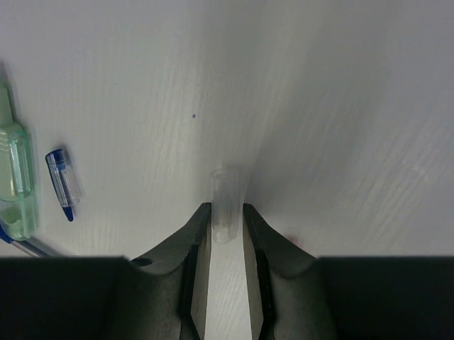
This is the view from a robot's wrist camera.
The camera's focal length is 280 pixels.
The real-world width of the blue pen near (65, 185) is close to 1.4 cm.
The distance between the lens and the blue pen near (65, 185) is 16.5 cm.
